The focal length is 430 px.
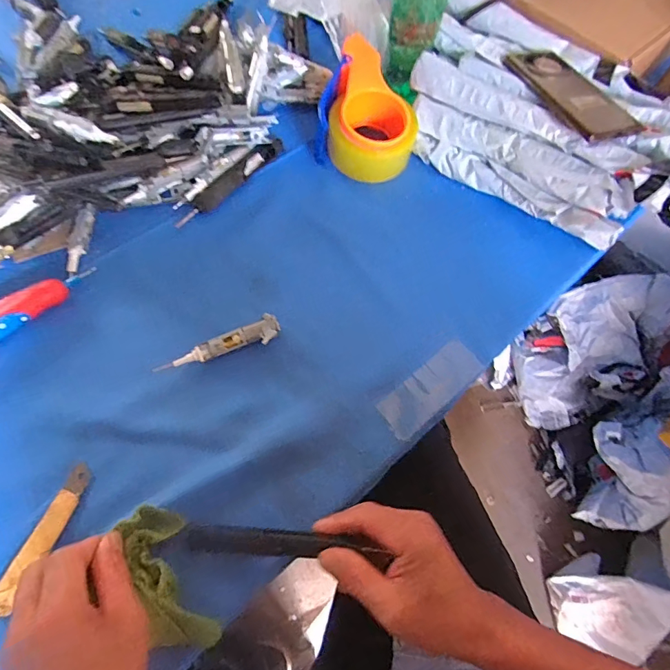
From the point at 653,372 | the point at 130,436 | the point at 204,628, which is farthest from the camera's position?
the point at 653,372

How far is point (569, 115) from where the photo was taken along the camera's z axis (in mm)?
457

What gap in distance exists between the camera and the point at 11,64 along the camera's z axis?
57.7 centimetres

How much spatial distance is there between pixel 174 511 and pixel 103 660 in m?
0.11

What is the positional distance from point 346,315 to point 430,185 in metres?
0.21

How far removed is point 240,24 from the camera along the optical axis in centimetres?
59.2

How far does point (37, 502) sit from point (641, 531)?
99.7 centimetres

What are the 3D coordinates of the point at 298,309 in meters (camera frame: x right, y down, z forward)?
(-0.038, -0.027, 0.449)

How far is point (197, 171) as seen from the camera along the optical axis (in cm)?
49.0

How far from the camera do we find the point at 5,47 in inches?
22.84

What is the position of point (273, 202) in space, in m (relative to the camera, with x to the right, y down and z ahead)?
(-0.070, -0.151, 0.493)

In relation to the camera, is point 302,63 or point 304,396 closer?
point 304,396

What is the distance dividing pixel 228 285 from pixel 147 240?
4.21 inches

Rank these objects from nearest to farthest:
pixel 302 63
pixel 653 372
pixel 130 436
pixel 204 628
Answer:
1. pixel 204 628
2. pixel 130 436
3. pixel 302 63
4. pixel 653 372

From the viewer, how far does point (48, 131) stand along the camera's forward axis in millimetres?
448

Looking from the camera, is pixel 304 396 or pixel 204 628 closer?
pixel 204 628

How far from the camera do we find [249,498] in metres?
0.36

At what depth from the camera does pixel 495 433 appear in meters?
1.04

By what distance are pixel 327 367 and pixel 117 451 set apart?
204 millimetres

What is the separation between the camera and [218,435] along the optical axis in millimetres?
393

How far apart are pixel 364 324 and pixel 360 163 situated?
0.645ft

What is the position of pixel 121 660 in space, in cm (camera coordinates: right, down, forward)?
(-13.4, 20.4, 27.1)

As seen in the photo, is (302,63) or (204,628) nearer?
(204,628)
